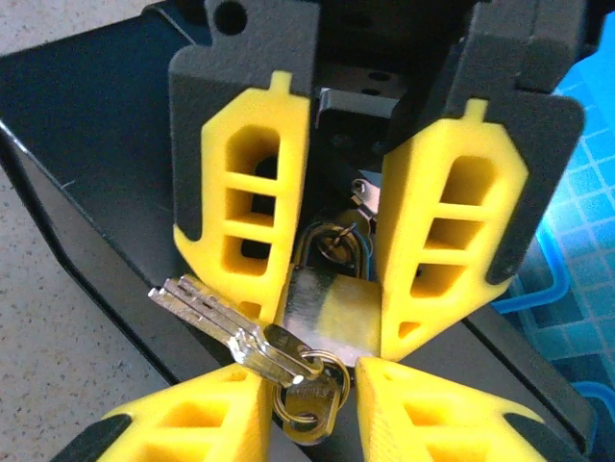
- Starting at the middle of the photo, does the path to the dark box at pixel (x=86, y=144) head towards or away from the left border?
- Towards.
- After exchanging the two side halves of this picture, would the left half contain the part of the dark box at pixel (x=86, y=144)?
- No.
